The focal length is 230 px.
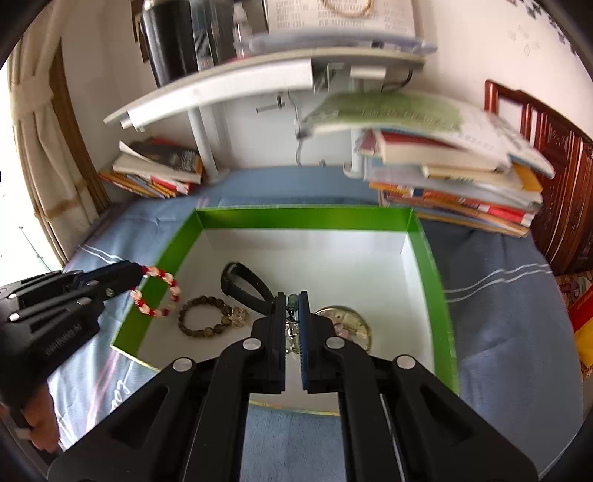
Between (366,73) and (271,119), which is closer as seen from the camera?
(366,73)

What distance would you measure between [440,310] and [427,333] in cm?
3.3

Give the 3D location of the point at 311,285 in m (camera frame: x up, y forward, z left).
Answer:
(-0.052, 0.263, -0.021)

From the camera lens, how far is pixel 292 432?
0.147m

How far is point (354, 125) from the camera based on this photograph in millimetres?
222

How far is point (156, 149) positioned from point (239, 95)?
411 mm

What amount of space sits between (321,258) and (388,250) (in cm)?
8.8

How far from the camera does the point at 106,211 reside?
471 millimetres

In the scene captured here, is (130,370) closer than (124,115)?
Yes

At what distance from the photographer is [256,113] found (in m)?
0.472

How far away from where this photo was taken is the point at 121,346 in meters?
0.152

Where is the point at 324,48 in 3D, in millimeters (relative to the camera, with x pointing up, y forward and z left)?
(185, 159, -30)

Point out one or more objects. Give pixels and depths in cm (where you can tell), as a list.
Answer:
- wooden headboard [558,180]
- brown bead bracelet [206,315]
- black watch [245,283]
- round tin [348,322]: 18.1 cm
- pale green stone [292,326]
- box [431,281]: 17.3 cm

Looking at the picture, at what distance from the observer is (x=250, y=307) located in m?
0.236

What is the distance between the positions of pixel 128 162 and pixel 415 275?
0.569 meters

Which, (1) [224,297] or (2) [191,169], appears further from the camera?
(2) [191,169]

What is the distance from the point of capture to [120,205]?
509mm

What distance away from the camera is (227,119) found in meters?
0.492
